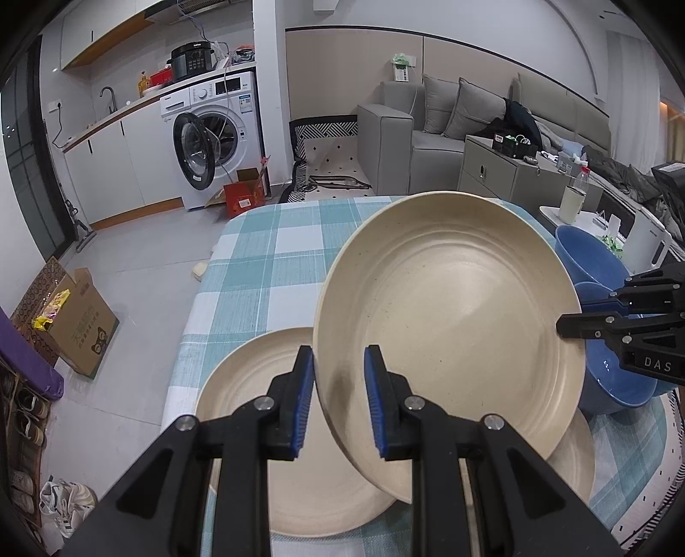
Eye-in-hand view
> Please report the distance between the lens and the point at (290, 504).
Maybe 15.5 cm.
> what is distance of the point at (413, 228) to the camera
Maybe 16.6 cm.
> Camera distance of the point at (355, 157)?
Close to 198.8 cm.
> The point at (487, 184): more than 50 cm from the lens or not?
yes
